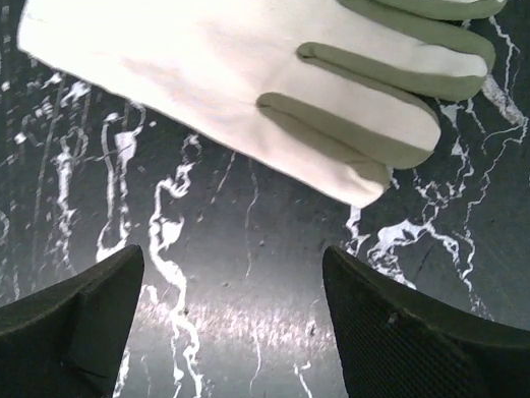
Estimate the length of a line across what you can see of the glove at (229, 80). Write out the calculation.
True size ~ 22.3 cm
Opposite edges: (86, 80), (483, 80)
Apparent size = 483 - 86 = 397 px
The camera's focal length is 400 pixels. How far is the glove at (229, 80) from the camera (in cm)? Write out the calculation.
Depth = focal length * true size / apparent size = 400 * 22.3 / 397 = 22.5 cm
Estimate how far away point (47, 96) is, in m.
0.263
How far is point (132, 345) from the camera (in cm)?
27.3
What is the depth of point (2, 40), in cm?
26.5
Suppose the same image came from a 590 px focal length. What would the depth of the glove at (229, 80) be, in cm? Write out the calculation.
Depth = focal length * true size / apparent size = 590 * 22.3 / 397 = 33.1 cm
